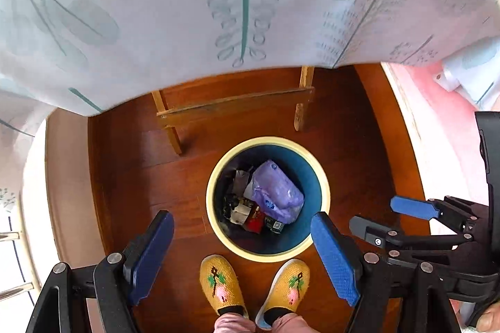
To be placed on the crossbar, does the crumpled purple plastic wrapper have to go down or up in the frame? up
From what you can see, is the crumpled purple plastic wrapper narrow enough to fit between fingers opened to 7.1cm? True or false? false
